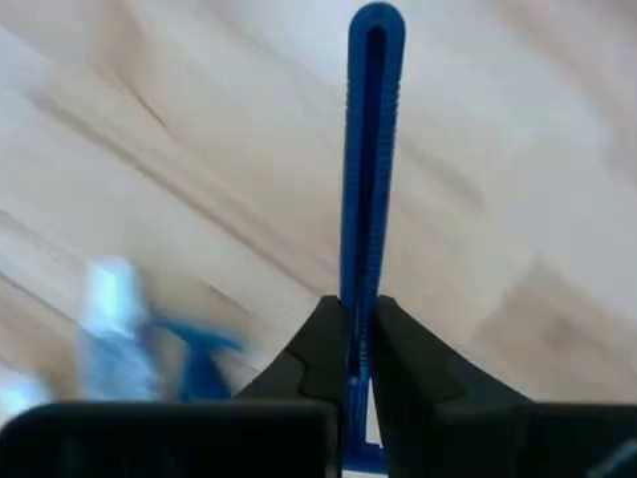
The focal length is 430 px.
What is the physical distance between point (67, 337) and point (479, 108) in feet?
0.685

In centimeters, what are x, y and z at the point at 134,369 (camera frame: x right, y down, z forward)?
(-8.3, 5.9, 19.2)

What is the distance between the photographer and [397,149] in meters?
0.176

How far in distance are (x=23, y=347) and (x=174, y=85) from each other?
0.467ft

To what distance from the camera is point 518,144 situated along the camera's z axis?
17.3 centimetres

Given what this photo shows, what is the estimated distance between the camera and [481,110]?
0.562 ft

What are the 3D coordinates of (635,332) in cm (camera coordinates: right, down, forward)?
(13.5, 4.0, 18.2)

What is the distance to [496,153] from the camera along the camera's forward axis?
0.174 meters

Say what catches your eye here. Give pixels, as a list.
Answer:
- blue razor (370,158)

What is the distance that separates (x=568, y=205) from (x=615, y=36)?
0.215ft

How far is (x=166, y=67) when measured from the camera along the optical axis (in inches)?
6.94

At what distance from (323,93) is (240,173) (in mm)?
47

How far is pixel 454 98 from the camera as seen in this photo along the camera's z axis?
171 millimetres

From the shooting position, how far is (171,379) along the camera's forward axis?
0.647 ft

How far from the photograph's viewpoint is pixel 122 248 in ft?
0.624
